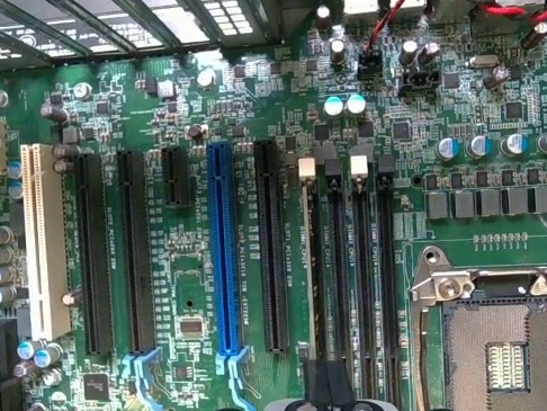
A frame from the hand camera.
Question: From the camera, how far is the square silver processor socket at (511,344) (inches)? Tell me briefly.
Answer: Estimated at 7.0in.

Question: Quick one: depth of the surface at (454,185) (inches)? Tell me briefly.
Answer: Roughly 7.2in.

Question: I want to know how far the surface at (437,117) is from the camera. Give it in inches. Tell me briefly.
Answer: Close to 7.2in.

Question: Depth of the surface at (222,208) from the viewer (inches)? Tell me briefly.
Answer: I'd estimate 7.5in.

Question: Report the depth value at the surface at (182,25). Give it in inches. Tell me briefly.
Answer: 6.9in or so.

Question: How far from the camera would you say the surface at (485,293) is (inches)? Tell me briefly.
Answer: The depth is 7.1in.

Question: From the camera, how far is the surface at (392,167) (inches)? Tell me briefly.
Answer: Roughly 6.6in.

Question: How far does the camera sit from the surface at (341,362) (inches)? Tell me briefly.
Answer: 7.4in from the camera.

